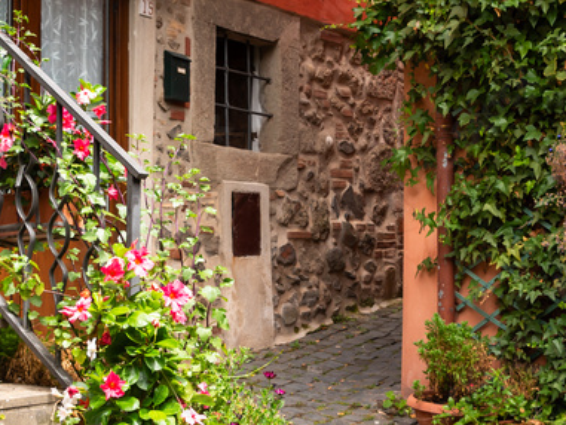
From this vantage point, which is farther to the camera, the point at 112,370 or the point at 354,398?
the point at 354,398

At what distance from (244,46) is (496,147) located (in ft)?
10.2

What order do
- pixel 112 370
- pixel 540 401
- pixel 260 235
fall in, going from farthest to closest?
pixel 260 235 → pixel 540 401 → pixel 112 370

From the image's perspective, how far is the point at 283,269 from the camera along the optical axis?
8195mm

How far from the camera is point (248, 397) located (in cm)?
388

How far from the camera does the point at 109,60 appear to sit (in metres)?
7.09

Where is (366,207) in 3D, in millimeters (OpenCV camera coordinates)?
(769, -49, 9274)

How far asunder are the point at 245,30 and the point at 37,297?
4568 mm

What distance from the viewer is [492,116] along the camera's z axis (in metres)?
5.88

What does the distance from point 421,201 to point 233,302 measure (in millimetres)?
1967

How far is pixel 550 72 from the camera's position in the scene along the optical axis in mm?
5519

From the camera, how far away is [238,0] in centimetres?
801

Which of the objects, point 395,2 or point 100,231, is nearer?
point 100,231

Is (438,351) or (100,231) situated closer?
(100,231)

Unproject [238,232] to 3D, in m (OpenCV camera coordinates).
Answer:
(-0.35, 0.15, 7.79)

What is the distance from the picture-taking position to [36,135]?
4194 millimetres

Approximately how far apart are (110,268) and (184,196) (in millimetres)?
756

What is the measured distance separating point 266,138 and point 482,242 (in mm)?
2967

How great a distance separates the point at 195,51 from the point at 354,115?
2143 mm

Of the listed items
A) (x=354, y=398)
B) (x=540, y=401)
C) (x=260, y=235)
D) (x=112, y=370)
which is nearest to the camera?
(x=112, y=370)

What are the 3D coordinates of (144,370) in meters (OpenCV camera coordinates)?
(-0.45, 0.52, 3.30)

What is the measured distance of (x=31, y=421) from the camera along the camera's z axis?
3.61 metres

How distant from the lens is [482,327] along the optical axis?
19.5ft
